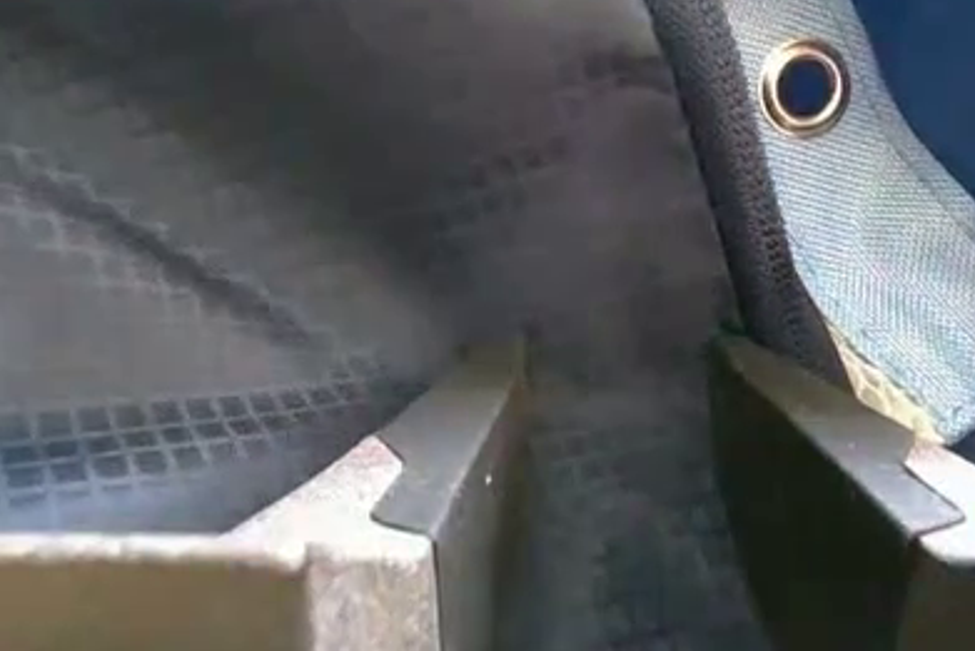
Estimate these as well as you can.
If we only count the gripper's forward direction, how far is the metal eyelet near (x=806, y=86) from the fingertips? approximately 3.5 cm
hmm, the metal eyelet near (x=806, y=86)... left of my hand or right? right
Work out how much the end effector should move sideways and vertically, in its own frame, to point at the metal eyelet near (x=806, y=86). right by 3.1 cm and up by 3.2 cm
